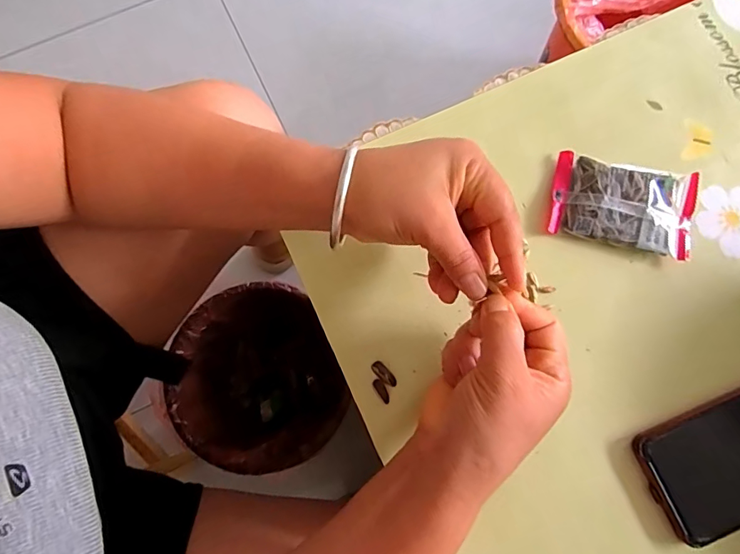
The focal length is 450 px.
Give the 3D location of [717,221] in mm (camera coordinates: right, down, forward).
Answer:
(269, -43, 350)

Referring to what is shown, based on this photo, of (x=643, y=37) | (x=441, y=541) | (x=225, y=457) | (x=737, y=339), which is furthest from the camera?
(x=225, y=457)

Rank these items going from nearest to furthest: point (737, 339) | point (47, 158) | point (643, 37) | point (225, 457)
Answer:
point (47, 158)
point (737, 339)
point (643, 37)
point (225, 457)

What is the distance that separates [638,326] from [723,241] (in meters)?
0.097

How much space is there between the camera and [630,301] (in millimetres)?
341

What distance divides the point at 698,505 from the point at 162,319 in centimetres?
47.6

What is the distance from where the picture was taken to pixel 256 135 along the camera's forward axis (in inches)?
10.98

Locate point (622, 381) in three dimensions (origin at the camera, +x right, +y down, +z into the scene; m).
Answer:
(0.183, 0.076, 0.327)

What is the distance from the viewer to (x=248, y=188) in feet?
0.903

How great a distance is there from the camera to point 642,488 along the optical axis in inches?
12.29

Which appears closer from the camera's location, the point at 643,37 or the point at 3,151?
the point at 3,151

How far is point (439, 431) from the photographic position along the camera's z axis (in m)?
0.257

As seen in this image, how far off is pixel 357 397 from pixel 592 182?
0.240 m

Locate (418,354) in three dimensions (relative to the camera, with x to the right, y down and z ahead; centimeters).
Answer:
(3.5, 5.6, 32.9)

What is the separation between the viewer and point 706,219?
0.349m

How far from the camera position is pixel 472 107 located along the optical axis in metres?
0.360

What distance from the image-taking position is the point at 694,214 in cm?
34.9

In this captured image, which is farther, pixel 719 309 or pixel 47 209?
pixel 719 309

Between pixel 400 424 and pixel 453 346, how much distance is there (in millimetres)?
74

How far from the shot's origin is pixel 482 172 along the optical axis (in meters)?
0.256

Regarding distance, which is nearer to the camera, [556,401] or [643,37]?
[556,401]

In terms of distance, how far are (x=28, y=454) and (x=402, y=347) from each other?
0.228 m

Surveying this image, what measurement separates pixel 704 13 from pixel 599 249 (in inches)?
9.43
